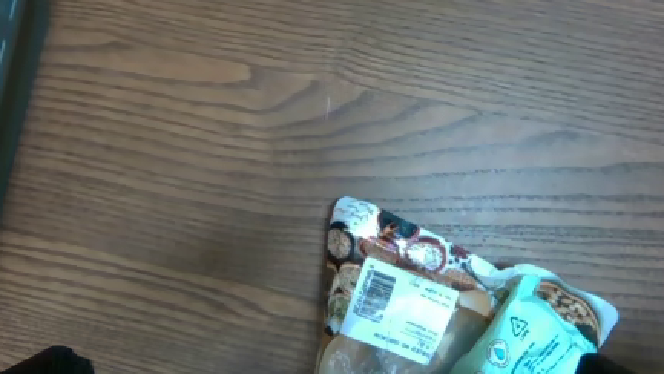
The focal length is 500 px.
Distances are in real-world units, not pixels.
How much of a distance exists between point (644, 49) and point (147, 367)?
32.9 centimetres

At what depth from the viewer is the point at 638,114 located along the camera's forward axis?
0.276m

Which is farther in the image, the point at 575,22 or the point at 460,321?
the point at 575,22

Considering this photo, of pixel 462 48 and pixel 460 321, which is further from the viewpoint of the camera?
pixel 462 48

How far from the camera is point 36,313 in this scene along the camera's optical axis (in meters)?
0.278

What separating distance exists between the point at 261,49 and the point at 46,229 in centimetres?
16.1

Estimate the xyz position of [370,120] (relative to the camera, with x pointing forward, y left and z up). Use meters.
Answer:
(0.281, -0.021, 0.037)

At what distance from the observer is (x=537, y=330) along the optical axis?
0.235 m

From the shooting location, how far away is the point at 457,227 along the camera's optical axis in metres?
0.274

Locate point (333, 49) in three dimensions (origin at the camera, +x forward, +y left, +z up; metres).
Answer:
(0.285, -0.001, 0.078)

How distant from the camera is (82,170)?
28.4 cm

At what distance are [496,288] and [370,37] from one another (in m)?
0.153

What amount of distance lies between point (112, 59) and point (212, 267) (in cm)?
13.5

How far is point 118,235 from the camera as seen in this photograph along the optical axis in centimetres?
28.0

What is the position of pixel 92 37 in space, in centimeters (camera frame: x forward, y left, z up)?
(29.1, 14.0, 8.8)

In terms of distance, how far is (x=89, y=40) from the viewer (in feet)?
0.953

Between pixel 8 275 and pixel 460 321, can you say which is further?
pixel 8 275

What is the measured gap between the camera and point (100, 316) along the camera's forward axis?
27.6cm

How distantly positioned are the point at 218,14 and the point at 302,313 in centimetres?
17.7

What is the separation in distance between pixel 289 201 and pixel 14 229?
160 millimetres

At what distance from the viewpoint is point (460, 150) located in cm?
27.7
